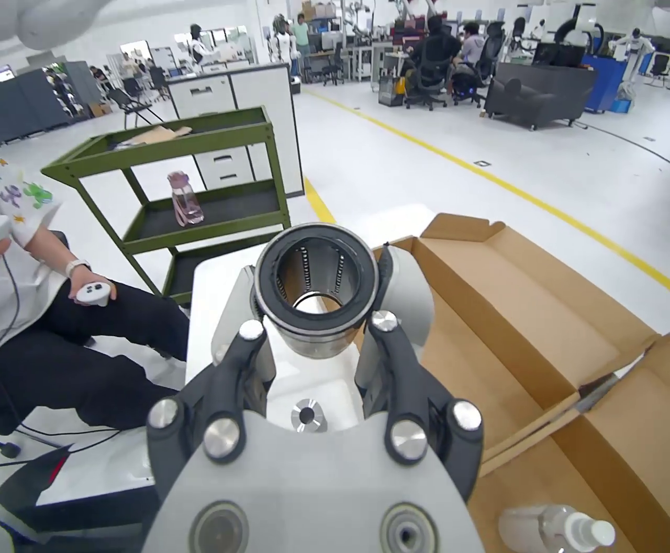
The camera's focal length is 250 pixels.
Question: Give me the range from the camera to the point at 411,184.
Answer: 1.95 m

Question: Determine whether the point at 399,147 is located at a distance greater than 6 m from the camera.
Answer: nope

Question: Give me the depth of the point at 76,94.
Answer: 4.20 m

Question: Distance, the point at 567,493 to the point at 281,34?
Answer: 6.27 m

